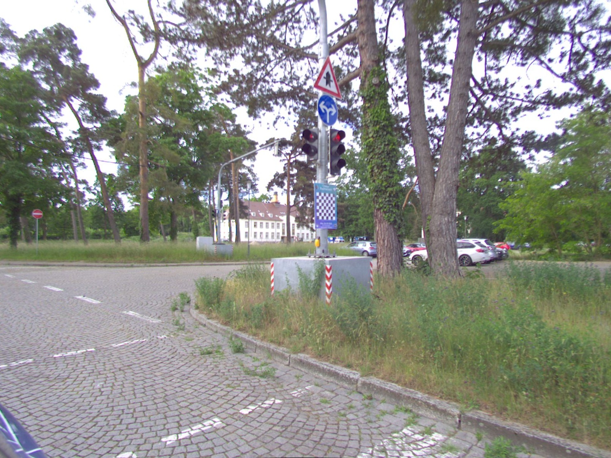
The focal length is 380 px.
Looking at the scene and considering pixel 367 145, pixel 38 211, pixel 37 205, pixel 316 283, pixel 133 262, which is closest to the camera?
pixel 316 283

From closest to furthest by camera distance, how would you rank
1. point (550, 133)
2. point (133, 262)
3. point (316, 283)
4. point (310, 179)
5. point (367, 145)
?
point (316, 283) < point (367, 145) < point (550, 133) < point (133, 262) < point (310, 179)

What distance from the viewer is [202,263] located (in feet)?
81.1

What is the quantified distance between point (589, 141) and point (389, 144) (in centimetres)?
2114

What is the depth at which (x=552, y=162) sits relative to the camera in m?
23.3

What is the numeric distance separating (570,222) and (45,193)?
122ft

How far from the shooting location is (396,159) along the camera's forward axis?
31.9ft

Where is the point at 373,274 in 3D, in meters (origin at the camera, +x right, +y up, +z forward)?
(1.32, -0.87, 7.36)

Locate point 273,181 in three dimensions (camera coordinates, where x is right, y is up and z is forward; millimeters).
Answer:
(-3554, 5158, 42313)

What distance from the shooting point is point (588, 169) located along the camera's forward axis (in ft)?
78.0

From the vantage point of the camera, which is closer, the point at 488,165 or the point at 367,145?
the point at 367,145

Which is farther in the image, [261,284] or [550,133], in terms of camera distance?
[550,133]

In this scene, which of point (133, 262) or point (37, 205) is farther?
point (37, 205)

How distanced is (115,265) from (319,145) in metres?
20.7

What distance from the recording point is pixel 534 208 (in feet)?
81.3

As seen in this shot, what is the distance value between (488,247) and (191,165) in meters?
27.4

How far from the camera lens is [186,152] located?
36721mm

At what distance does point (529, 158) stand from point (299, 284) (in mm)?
12147

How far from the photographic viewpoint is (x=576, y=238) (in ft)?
86.7

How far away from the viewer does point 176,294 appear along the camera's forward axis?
10993 millimetres

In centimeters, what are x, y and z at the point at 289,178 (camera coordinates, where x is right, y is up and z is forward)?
(-170, 523, 4088)

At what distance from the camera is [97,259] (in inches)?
957

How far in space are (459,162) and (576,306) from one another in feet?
15.1
